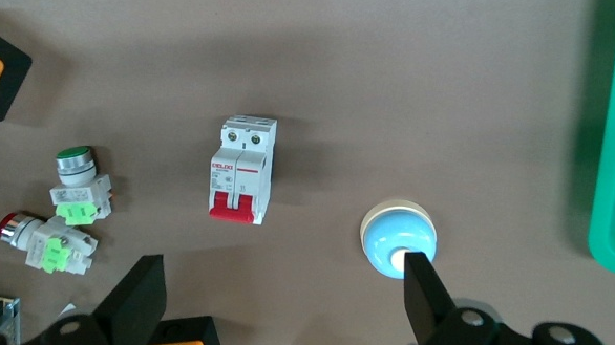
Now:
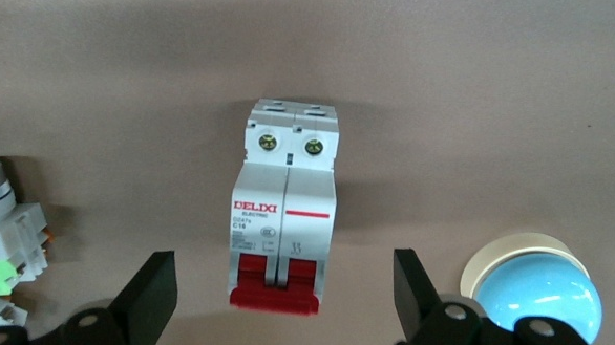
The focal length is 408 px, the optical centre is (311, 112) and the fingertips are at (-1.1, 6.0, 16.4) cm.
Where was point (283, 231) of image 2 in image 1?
[236, 179]
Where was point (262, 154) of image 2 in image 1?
[230, 143]
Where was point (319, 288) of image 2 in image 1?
[254, 210]
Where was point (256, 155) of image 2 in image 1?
[227, 143]
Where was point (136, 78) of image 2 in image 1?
[163, 98]
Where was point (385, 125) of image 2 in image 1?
[307, 131]
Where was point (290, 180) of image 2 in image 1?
[242, 155]
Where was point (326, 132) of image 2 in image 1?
[262, 132]
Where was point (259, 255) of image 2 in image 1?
[224, 192]
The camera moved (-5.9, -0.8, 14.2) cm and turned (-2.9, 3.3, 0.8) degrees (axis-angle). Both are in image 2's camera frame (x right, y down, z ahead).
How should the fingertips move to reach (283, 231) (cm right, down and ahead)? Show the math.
Match in image 1: (236, 179)
Lens distortion: small
Without the rotation = (236, 179) rotated by (2.9, -3.3, -0.8) degrees = (213, 160)
Disparity in y = 160 - 231 = -71 px
Pixels from centre = 160 - 112 = 48 px
Depth = (focal length * move down - pixels from centre * move ahead) / disparity = (408 * (-0.8) - 48 * 14.2) / (-71) = (-326.4 - 681.6) / (-71) = -1008 / (-71) = 14.2 cm
Right of the camera = (x - centre x) * depth / focal length = (283 - 311) * 14.2 / 408 = -1.0 cm
Down from the camera = (y - centre y) * depth / focal length = (231 - 112) * 14.2 / 408 = 4.1 cm
Offset = (right, down, depth) - fingertips = (-1.0, 4.1, 14.2) - (-1.1, 6.0, 16.4) = (0.1, -1.9, -2.2) cm
Would closing now pinch that exact spot? no
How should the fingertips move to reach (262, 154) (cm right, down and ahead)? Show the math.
Match in image 1: (230, 143)
Lens distortion: small
Without the rotation = (230, 143) rotated by (2.9, -3.3, -0.8) degrees = (206, 124)
Disparity in x = 206 - 262 = -56 px
Pixels from centre = 206 - 311 = -105 px
Depth = (focal length * move right - pixels from centre * move ahead) / disparity = (408 * (-5.9) - (-105) * 14.2) / (-56) = (-2407.2 - (-1491)) / (-56) = -916.2 / (-56) = 16.4 cm
Right of the camera = (x - centre x) * depth / focal length = (262 - 311) * 16.4 / 408 = -2.0 cm
Down from the camera = (y - centre y) * depth / focal length = (154 - 112) * 16.4 / 408 = 1.7 cm
Offset = (right, down, depth) - fingertips = (-2.0, 1.7, 16.4) - (-1.1, 6.0, 16.4) = (-0.9, -4.3, 0.0) cm
Would closing now pinch that exact spot? no
